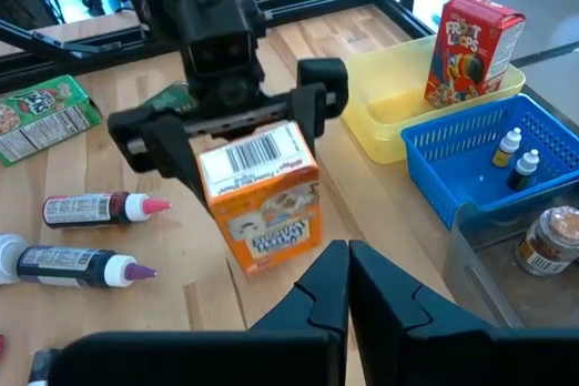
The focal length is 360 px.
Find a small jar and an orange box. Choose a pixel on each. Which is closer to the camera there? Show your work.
Small jar: at (557, 239), depth: about 27.9 cm
Orange box: at (261, 171), depth: about 22.4 cm
Depths: 22.4 < 27.9
Closer: orange box
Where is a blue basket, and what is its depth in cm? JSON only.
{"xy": [453, 142], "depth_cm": 39.2}
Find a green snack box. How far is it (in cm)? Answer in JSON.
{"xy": [29, 120], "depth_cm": 42.6}
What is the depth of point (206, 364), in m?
0.04
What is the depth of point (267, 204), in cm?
23.5
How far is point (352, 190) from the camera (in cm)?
38.9
